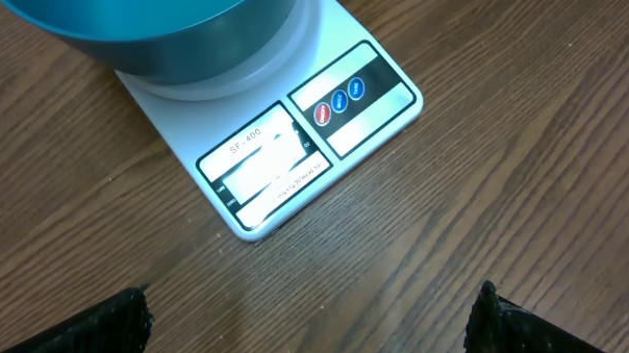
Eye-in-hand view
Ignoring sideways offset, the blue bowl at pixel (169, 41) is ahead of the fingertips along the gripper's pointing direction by 9 cm.
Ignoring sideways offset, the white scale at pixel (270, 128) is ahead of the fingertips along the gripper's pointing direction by 14 cm.
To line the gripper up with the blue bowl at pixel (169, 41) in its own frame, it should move 6 cm left and 7 cm up.
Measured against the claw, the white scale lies left.
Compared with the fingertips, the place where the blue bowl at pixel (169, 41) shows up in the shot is higher.
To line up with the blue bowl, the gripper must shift left.
